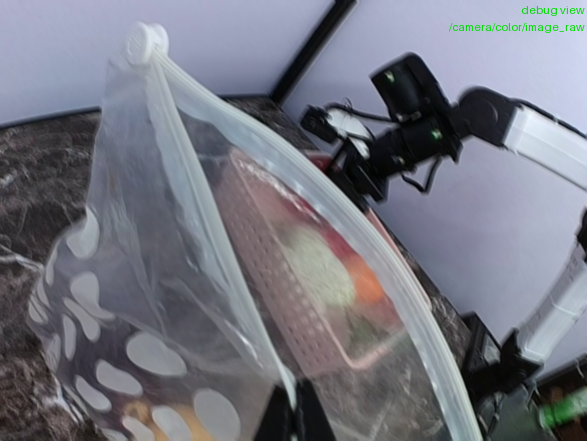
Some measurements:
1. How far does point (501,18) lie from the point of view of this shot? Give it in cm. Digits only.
46.6
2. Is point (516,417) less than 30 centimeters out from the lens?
no
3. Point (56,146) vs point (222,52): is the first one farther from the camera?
no
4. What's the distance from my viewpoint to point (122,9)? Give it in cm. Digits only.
33.3
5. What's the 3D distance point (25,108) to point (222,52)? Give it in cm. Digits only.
36.3
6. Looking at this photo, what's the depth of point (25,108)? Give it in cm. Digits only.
32.8
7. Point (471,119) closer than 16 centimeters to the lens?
no
